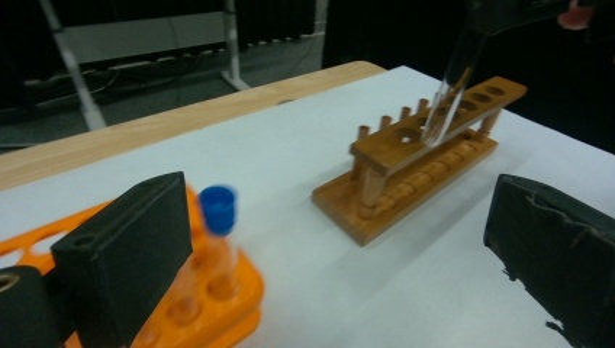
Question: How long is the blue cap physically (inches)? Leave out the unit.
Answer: 0.8

